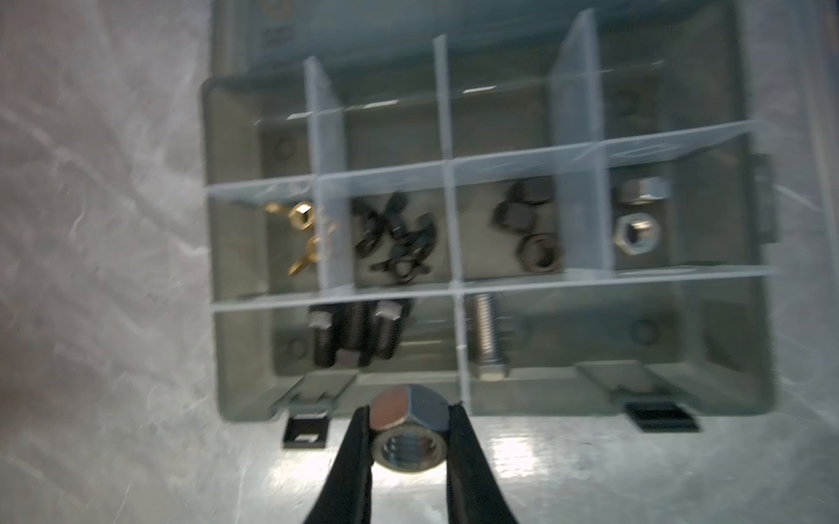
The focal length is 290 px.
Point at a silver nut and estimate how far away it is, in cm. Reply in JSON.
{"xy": [636, 228], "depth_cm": 19.3}
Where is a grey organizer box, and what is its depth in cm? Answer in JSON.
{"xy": [444, 122], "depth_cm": 15.7}
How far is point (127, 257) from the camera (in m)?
0.24
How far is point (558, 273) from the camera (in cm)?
19.8
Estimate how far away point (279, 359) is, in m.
0.22
